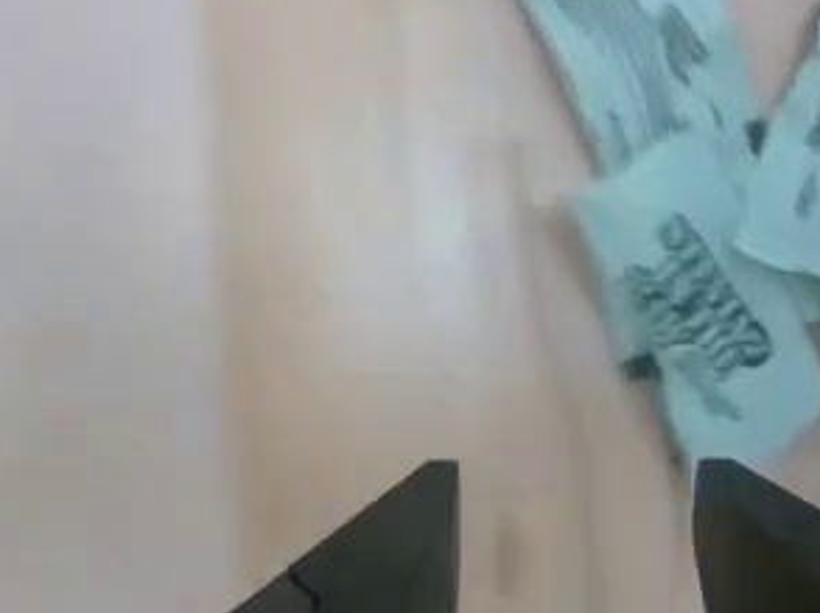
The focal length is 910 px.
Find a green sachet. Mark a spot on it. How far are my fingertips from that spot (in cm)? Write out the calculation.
Where the fingertips would meet: at (582, 492), depth ≈ 10.9 cm
Green sachet: at (743, 376), depth ≈ 17.0 cm
Ahead = object depth − fingertip depth = 17.0 − 10.9 = 6.1 cm
Right of the fingertips ≈ 3.6 cm
Down from the fingertips ≈ -1.1 cm
Distance = √(ahead² + right² + down²) = √(6.1² + 3.6² + (-1.1)²) = 7.2 cm
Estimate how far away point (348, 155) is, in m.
0.157
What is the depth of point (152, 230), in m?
0.149
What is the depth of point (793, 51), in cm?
17.9
